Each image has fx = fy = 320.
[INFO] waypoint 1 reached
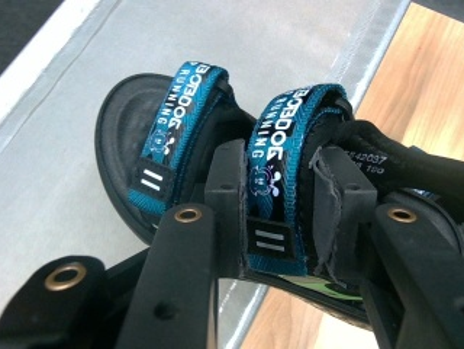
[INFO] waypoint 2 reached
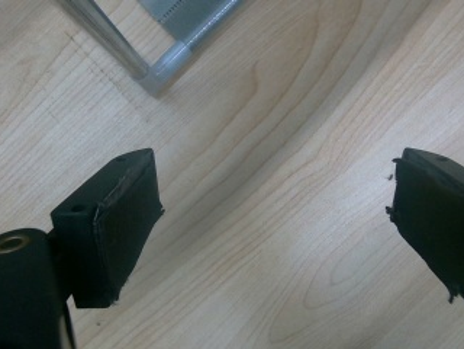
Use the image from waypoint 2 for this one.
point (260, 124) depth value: 0.191 metres.
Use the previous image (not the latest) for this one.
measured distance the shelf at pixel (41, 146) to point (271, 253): 0.223 metres.
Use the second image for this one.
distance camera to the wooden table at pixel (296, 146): 0.190 metres.
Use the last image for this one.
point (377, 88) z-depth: 0.187 metres.
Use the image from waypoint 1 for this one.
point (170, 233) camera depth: 0.074 metres.
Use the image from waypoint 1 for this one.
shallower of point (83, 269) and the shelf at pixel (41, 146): Point (83, 269).
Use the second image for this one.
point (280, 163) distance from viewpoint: 0.190 metres.
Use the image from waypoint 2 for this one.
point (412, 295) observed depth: 0.186 metres.
